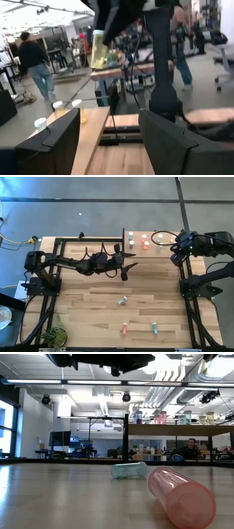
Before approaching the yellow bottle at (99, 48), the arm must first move 0.4 inches to the left and 1.4 inches up.
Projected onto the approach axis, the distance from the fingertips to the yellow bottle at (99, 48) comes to 4.1 inches.
